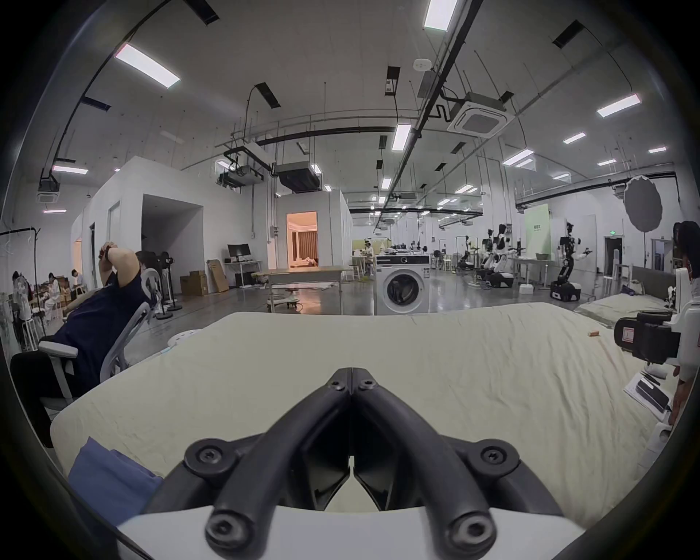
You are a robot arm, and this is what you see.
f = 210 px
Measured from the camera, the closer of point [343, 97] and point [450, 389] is point [450, 389].
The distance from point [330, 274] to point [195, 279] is 14 ft.
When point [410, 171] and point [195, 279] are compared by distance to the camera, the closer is point [195, 279].
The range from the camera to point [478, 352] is 2 ft.
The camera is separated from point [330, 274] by 7 ft.
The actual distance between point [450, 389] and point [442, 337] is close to 1 ft.
